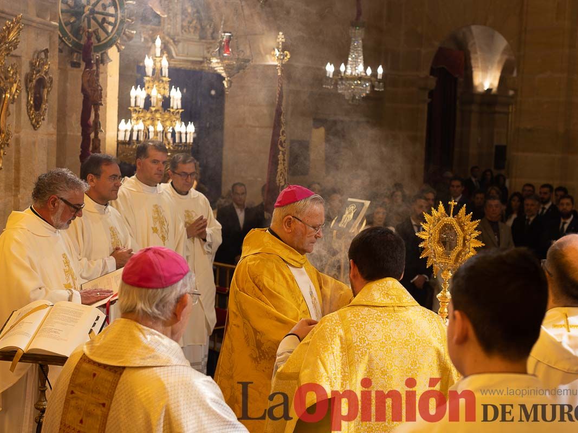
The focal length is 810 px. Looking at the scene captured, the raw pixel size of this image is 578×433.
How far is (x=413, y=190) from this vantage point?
13.3 meters

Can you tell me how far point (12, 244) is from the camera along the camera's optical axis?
474cm

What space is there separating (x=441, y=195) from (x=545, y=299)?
35.2 ft

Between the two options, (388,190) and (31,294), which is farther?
(388,190)

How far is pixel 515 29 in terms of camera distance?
45.5 ft

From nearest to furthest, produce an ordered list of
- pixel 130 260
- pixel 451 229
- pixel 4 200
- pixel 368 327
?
pixel 130 260 → pixel 368 327 → pixel 451 229 → pixel 4 200

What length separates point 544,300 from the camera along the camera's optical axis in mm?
1987

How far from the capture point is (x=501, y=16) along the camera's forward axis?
1394cm

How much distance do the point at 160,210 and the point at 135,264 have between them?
183 inches

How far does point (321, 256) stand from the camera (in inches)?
271

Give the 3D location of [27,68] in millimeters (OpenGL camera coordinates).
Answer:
(-2209, 1251, -6820)

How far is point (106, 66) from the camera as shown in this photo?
912cm

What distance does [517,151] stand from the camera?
44.2 ft

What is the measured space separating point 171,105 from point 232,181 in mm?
3018

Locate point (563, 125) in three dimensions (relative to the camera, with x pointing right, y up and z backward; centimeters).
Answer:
(452, 149, -1323)

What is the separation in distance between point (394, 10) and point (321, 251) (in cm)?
803

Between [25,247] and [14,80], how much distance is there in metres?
2.24

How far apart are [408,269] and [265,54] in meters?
4.93

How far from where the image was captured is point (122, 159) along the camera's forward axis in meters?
10.2

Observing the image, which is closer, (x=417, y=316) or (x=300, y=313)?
(x=417, y=316)

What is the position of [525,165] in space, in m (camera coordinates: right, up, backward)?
(3.95, 0.85, -13.43)

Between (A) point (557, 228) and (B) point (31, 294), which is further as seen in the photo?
(A) point (557, 228)

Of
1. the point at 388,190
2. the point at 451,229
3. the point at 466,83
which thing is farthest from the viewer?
the point at 466,83
